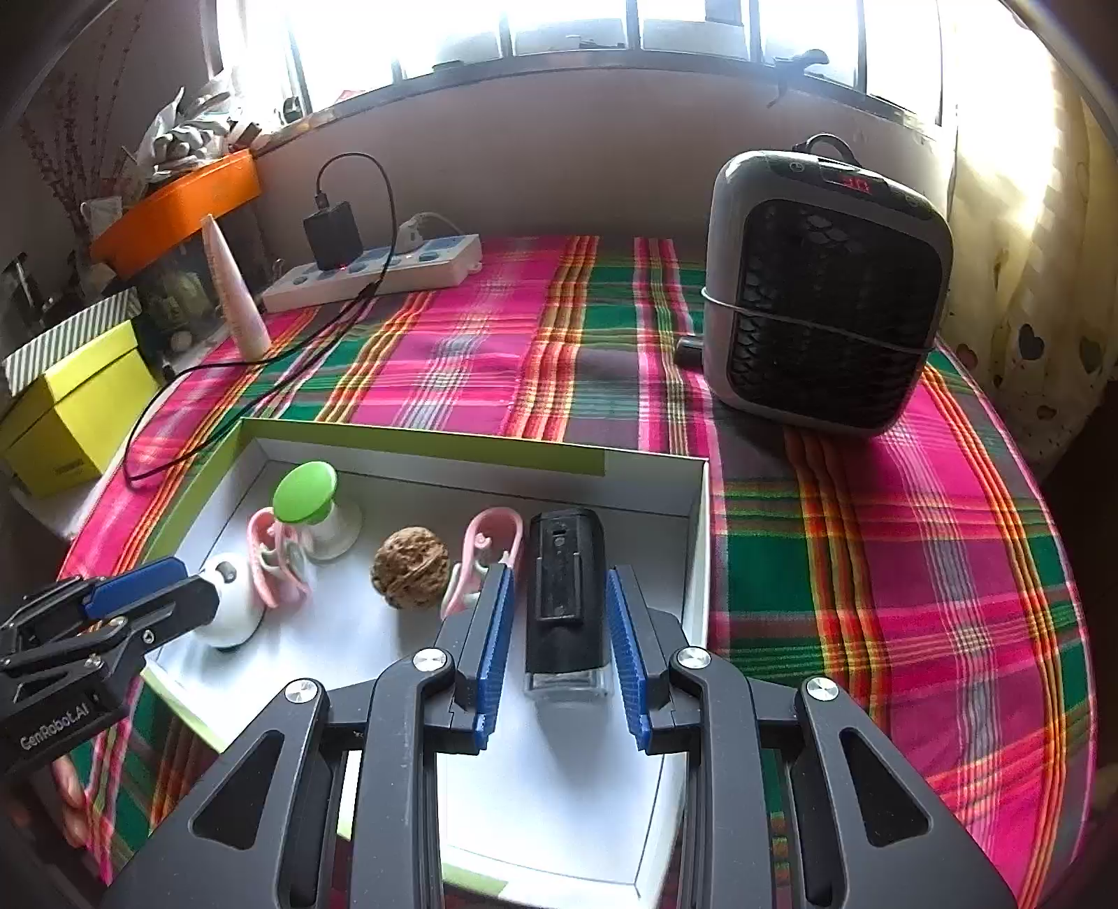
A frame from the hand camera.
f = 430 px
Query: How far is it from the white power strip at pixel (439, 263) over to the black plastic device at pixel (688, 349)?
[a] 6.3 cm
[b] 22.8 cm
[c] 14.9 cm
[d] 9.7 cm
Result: [b]
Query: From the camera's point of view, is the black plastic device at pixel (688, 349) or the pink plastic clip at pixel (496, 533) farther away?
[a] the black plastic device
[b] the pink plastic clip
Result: [a]
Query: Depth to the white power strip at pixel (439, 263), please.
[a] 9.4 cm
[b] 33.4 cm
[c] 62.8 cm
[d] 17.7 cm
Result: [b]
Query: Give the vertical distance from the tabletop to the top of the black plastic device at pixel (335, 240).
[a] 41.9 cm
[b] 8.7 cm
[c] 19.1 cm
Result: [b]
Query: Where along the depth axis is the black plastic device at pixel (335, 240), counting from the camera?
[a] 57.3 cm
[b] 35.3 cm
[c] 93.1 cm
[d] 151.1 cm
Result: [b]
